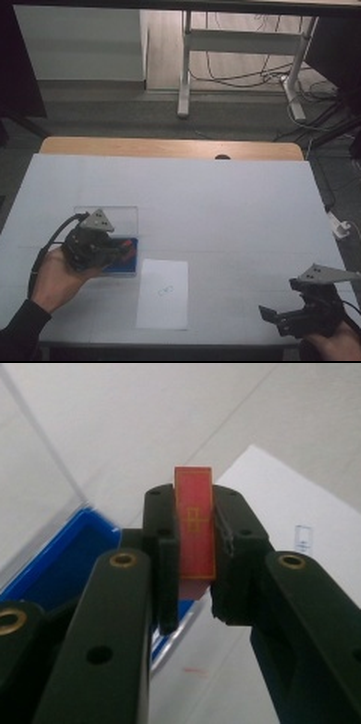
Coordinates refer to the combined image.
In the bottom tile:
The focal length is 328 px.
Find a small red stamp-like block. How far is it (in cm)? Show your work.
Position in the image: (195, 524)
Edge pixels: (192, 466), (196, 581)
Span in pixels = √((196 - 192)² + (581 - 466)²) = 115 px
Actual span ≈ 3.8 cm
Depth = focal length · actual span / span in pixels = 328 · 3.8 / 115 = 10.8 cm
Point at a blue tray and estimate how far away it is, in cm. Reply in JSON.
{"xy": [74, 556], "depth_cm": 17.8}
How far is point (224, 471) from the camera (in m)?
0.224
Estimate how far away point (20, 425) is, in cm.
22.6
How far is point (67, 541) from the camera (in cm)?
17.9
